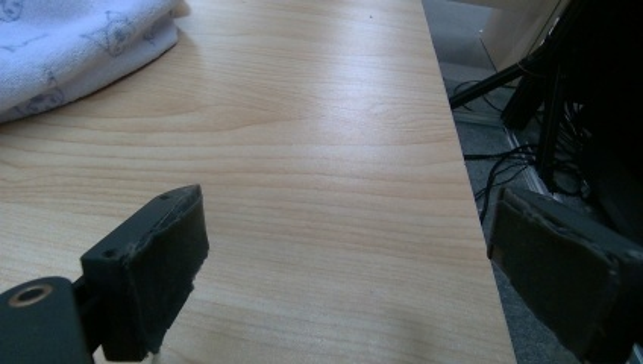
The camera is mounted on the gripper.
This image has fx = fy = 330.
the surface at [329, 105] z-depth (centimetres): 20.4
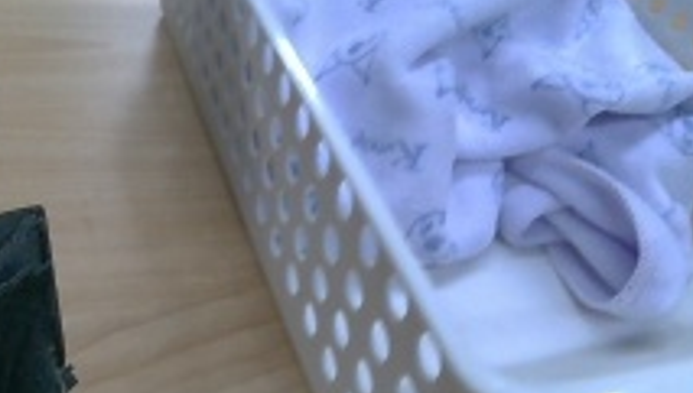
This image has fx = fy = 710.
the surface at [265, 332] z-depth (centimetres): 21.6
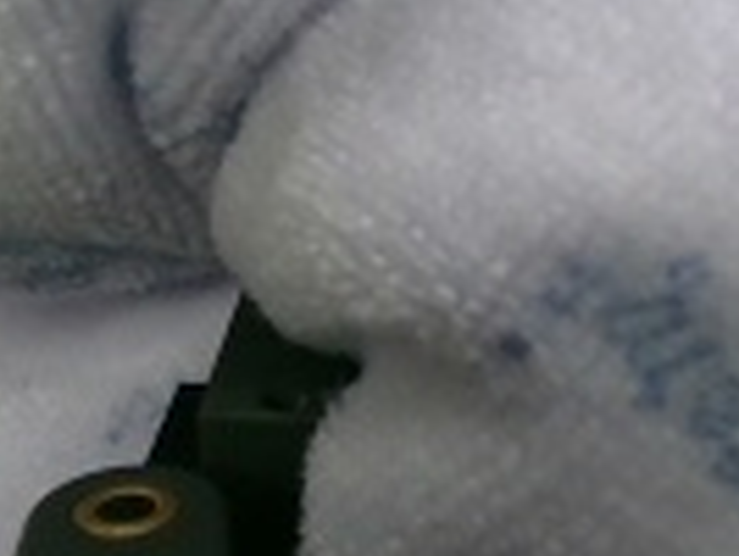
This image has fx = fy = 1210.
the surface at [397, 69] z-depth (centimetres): 7.0
